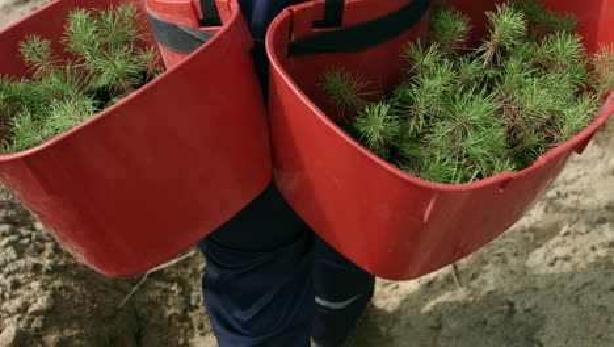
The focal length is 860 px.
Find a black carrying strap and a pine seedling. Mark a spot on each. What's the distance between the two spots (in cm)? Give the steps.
Black carrying strap: at (177, 36), depth ≈ 111.2 cm
Pine seedling: at (108, 47), depth ≈ 124.8 cm
Offset in the image plane ≈ 12.2 cm
Depth offset = 124.8 − 111.2 = 13.6 cm
Total distance = √(offset in the image plane² + depth offset²) = √(12.2² + 13.6²) = 18.3 cm
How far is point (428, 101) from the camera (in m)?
1.135
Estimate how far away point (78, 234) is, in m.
1.075
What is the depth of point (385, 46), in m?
1.155
